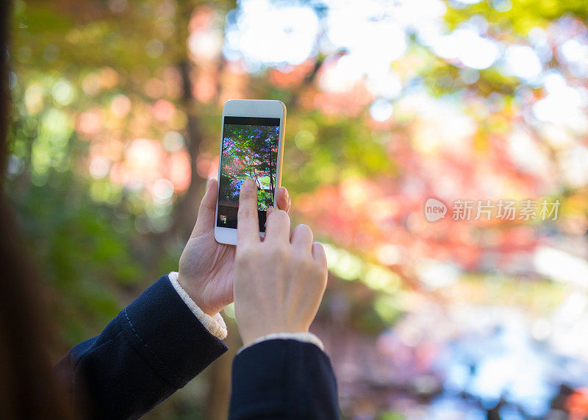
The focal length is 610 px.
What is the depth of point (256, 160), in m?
0.552
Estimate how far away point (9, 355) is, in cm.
32.4
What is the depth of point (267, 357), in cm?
38.4
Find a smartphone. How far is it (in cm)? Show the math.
Position in the image: (248, 159)
Edges: (231, 243), (260, 101)
Span in the image = √((260 − 231)² + (243 − 101)²) = 145 px
Physical span ≈ 13.2 cm
Distance = focal length × physical span ÷ span in the image = 610 × 13.2 ÷ 145 = 55.5 cm
